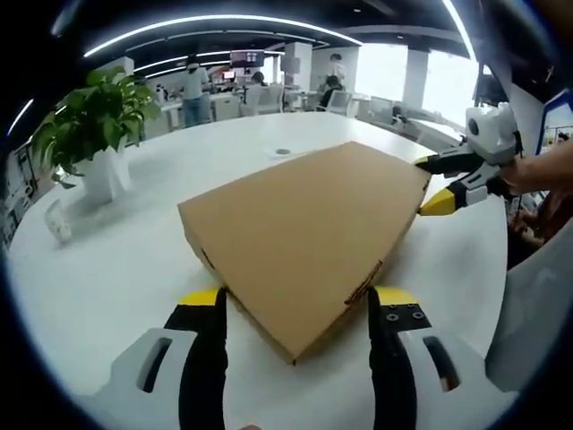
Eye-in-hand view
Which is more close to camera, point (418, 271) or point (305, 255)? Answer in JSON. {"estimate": "point (305, 255)"}
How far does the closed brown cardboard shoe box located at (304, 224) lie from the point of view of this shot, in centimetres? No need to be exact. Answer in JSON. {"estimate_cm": 14}
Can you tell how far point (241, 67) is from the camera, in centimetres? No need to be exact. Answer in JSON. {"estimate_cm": 256}
